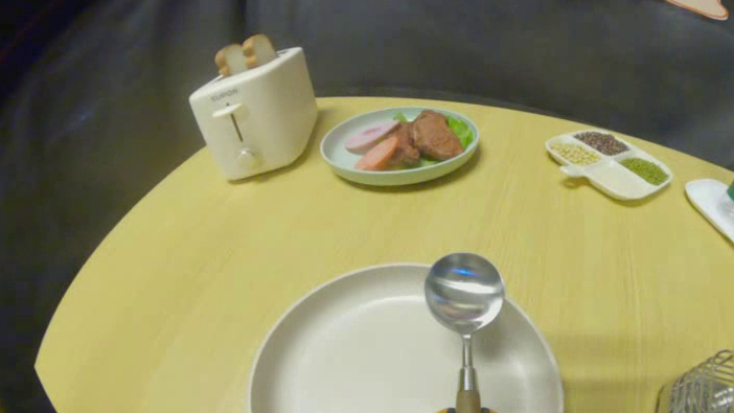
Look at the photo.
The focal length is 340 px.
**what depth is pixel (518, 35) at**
52.7 cm.

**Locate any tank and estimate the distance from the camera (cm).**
Can't see any tank.

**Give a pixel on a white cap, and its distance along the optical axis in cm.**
Can't see any white cap.

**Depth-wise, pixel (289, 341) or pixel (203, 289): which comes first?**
Pixel (289, 341).

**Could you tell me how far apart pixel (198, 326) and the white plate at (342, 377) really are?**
18.2 cm.

